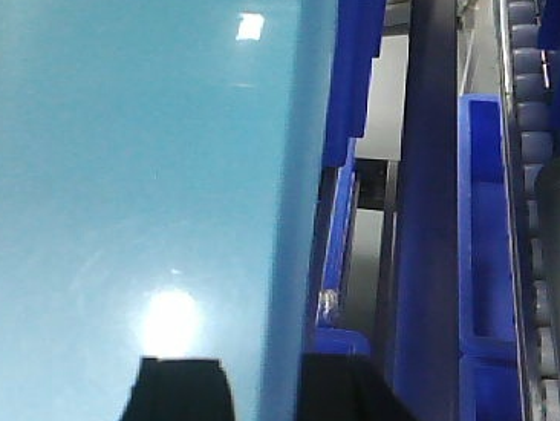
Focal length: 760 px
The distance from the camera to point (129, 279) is 20.7cm.
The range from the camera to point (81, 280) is 20.7cm.
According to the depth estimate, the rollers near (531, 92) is 65.4cm from the camera.
